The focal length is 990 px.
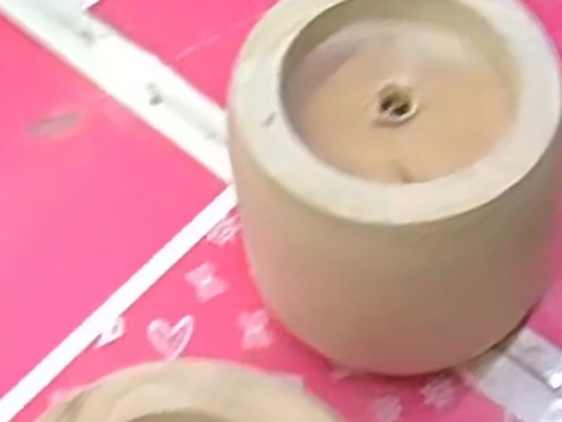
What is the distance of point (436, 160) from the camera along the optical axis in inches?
14.18

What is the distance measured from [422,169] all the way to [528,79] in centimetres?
5.1

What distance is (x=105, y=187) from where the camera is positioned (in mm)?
510

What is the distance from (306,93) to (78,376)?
171 millimetres

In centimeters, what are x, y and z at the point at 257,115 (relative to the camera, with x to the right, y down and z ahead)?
(-0.8, -3.4, 35.7)

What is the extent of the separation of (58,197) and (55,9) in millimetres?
116

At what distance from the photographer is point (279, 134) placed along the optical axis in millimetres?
353

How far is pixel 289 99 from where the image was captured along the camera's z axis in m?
0.378

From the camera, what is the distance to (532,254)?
411mm

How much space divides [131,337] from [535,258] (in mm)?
186

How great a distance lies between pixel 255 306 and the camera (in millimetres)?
465

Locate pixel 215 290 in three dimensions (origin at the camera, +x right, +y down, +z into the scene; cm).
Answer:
(-3.0, 3.7, 47.0)

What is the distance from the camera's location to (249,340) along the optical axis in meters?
0.458

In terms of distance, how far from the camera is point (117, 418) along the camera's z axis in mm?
305

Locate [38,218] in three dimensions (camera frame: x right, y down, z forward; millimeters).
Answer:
(-119, 3, 508)

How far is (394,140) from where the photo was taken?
368mm
